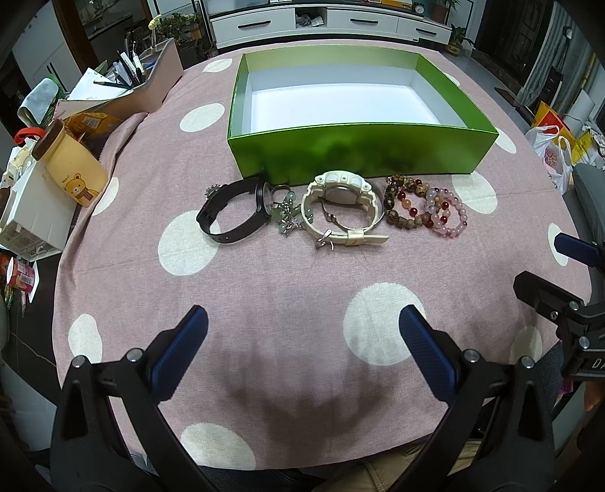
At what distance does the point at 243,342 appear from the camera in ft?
0.553

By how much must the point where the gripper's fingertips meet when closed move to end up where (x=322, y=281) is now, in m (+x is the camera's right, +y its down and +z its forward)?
(0.016, -0.001, 0.057)

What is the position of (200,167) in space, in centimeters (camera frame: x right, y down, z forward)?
(-12.0, -8.6, 24.6)

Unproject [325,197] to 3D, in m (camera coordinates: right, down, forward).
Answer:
(0.021, -0.038, 0.206)

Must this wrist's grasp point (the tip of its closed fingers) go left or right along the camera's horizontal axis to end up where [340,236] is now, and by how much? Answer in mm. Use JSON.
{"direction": "right", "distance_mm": 30}

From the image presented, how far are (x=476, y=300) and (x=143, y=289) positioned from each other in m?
0.325

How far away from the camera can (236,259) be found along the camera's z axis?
0.198 meters

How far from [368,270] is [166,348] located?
161 millimetres

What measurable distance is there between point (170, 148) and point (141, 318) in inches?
8.80

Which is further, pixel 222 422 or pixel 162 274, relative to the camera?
pixel 162 274

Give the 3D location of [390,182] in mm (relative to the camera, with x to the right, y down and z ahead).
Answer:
(82, -54, 203)

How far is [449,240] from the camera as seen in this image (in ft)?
0.646

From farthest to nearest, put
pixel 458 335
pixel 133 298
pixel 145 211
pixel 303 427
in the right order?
pixel 145 211 → pixel 133 298 → pixel 458 335 → pixel 303 427

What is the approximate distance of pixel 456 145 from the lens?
18.1 centimetres

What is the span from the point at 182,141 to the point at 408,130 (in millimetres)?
278

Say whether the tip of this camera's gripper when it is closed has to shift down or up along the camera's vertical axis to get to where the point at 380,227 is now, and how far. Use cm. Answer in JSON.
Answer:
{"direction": "up", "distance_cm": 4.7}

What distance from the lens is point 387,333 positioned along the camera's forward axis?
0.167 meters

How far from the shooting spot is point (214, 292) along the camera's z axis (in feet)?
0.611

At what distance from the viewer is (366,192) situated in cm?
18.4

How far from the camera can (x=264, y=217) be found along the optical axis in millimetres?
195

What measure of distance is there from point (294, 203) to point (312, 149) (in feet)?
0.181

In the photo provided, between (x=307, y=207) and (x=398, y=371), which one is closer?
(x=398, y=371)

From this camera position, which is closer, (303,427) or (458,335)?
(303,427)

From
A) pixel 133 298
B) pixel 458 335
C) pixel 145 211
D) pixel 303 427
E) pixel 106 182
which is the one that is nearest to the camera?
pixel 303 427

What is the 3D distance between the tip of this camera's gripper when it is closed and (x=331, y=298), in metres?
0.058

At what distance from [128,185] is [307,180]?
24.2 cm

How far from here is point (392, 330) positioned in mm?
168
